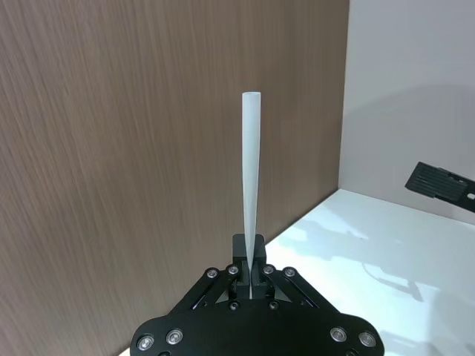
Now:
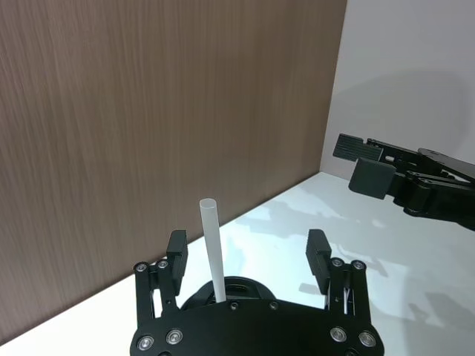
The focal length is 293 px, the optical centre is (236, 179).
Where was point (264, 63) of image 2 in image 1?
[269, 104]
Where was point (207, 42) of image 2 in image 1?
[212, 101]
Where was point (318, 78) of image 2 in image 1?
[326, 102]
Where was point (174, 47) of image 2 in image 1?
[181, 114]
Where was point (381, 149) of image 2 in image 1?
moved
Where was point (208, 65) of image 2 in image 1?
[215, 121]
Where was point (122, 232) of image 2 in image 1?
[152, 285]
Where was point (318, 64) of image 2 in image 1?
[324, 90]
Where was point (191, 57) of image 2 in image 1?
[198, 118]
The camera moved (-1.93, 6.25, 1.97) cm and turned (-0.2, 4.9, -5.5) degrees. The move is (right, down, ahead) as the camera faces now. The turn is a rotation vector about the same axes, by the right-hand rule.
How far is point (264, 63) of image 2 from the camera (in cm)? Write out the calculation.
In image 1: (269, 104)
Lens distortion: small
Without the rotation = (269, 104) rotated by (0.2, -4.9, 5.5) degrees = (251, 106)
Parallax in y = 106 - 63 = 43 px
Pixels from centre = 106 - 179 = -73 px
Depth = (focal length × move down - pixels from centre × move ahead) / parallax = (293 × 6.25 - (-73) × 1.97) / 43 = (1831.25 - (-143.81)) / 43 = 1975.06 / 43 = 45.9 cm
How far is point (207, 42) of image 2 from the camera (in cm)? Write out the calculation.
In image 1: (212, 101)
Lens distortion: small
Without the rotation = (212, 101) rotated by (0.2, -4.9, 5.5) degrees = (194, 96)
Parallax in y = 96 - 42 = 54 px
Pixels from centre = 96 - 179 = -83 px
Depth = (focal length × move down - pixels from centre × move ahead) / parallax = (293 × 6.25 - (-83) × 1.97) / 54 = (1831.25 - (-163.51)) / 54 = 1994.76 / 54 = 36.9 cm
